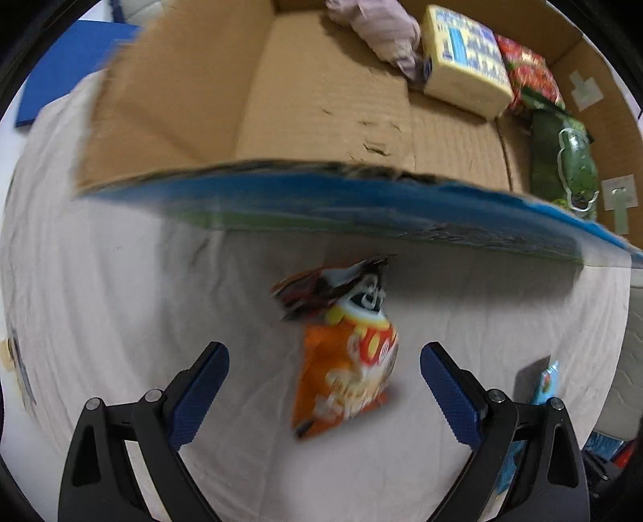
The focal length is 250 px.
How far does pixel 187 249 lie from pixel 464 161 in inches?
7.27

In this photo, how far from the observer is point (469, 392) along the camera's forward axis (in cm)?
6.6

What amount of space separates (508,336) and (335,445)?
139 mm

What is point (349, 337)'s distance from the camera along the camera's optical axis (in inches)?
4.30

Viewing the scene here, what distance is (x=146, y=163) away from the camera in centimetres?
7.3

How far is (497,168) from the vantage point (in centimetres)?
12.5

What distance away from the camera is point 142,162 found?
0.232 ft

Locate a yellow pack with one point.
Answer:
(461, 60)

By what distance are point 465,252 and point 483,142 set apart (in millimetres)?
81

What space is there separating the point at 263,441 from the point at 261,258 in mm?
122

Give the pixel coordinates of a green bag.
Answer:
[567, 160]

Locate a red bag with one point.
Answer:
(530,76)

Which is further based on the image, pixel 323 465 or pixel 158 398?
pixel 323 465

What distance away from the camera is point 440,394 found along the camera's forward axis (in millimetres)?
84

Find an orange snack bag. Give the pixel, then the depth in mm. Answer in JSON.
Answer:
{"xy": [345, 373], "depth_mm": 107}

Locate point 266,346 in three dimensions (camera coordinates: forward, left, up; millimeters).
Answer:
(137, 33, -43)

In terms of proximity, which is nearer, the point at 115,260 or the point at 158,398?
the point at 158,398

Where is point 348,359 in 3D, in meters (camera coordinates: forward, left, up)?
(0.108, -0.011, -0.039)

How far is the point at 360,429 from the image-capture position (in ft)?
0.439

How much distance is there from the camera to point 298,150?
0.129 meters

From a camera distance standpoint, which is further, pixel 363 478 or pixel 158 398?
pixel 363 478
